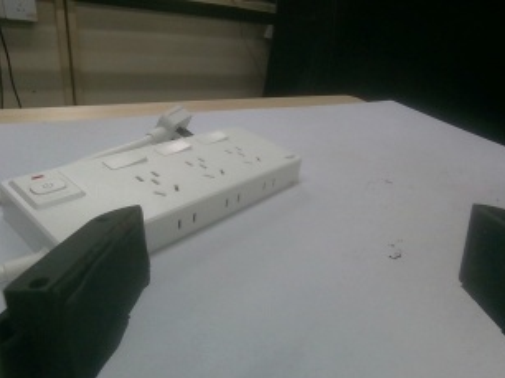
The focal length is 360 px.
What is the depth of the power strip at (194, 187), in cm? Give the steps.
Actual size ~ 22.0 cm
Opposite edges: (13, 229), (300, 164)
Size in pixels = sqrt((300 - 13)**2 + (229 - 164)**2) = 294 px
Depth = focal length * actual size / size in pixels = 360 * 22.0 / 294 = 26.9 cm
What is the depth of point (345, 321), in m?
0.20
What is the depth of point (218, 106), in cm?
54.7
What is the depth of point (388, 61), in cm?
106.4
